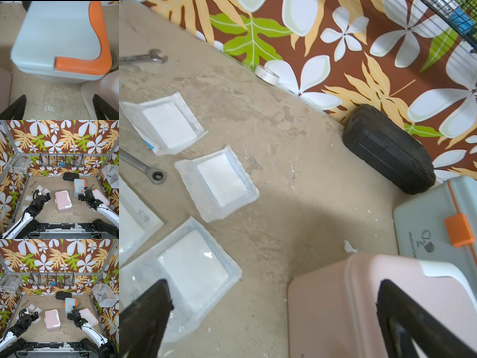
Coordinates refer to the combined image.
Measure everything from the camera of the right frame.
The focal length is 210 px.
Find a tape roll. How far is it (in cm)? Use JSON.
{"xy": [266, 74], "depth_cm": 50.2}
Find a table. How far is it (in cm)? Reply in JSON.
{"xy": [300, 190], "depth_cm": 39.7}
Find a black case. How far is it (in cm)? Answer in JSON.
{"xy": [388, 153], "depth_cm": 49.7}
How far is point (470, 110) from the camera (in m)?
0.543
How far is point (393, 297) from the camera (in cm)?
8.5
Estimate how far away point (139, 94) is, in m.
0.342
